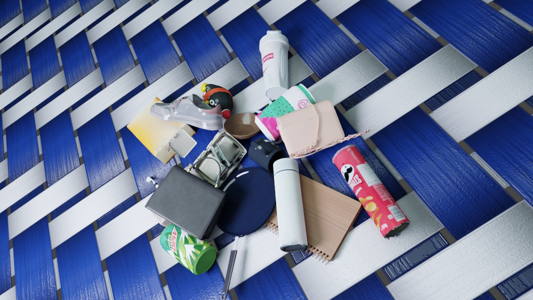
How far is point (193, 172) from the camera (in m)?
1.079
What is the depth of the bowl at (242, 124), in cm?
113.9
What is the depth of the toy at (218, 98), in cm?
119.1
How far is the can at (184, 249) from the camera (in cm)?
101.1
